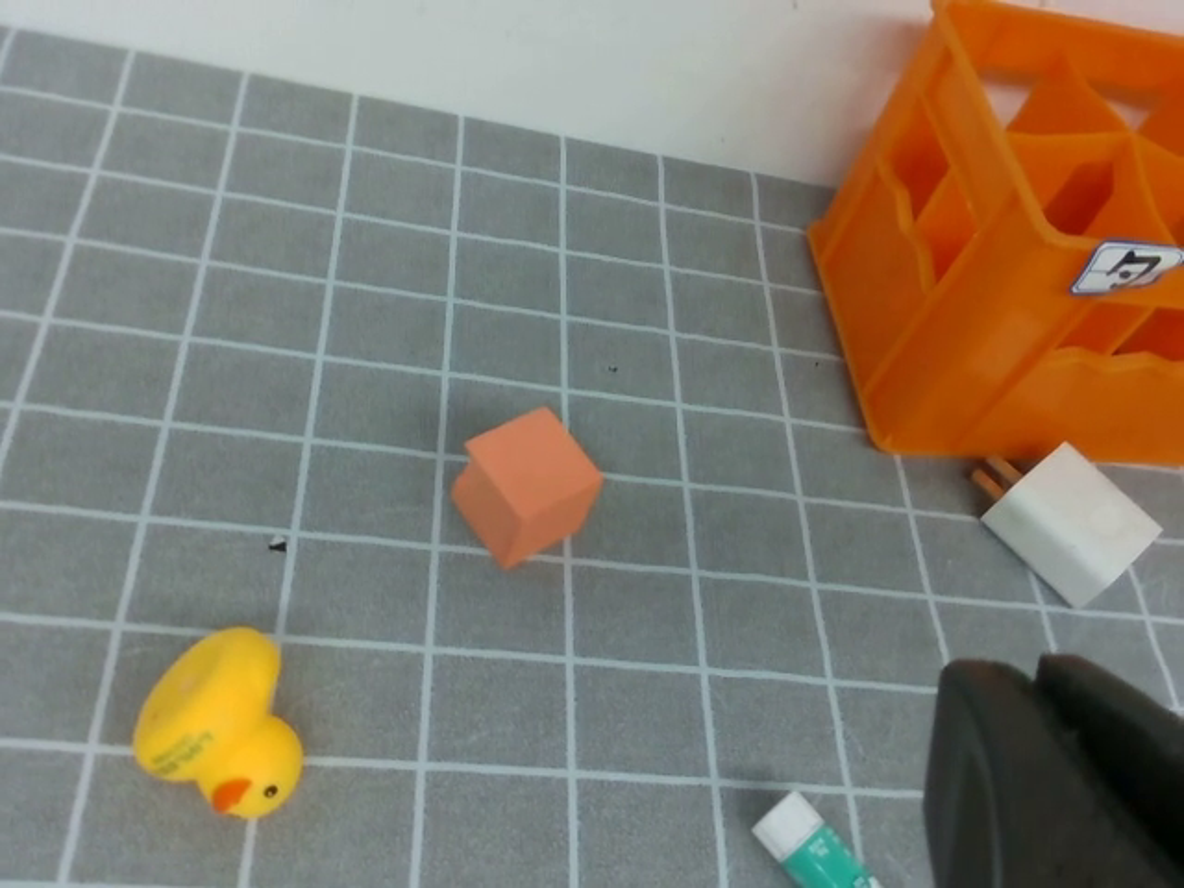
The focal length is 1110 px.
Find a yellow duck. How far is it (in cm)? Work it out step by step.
Position in the image: (208, 729)
Opposite edges: (162, 678), (302, 758)
Size in the image = √((302 − 162)² + (758 − 678)²) = 161 px
True size ≈ 4.8 cm
Depth = focal length × true size ÷ size in the image = 1110 × 4.8 ÷ 161 = 33.1 cm
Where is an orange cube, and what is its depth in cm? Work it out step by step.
Position in the image: (528, 485)
Opposite edges: (469, 521), (578, 448)
Size in the image = √((578 − 469)² + (521 − 448)²) = 131 px
True size ≈ 4.9 cm
Depth = focal length × true size ÷ size in the image = 1110 × 4.9 ÷ 131 = 41.5 cm
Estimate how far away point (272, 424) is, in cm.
41.8
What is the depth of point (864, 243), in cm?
49.2
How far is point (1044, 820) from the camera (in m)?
0.081
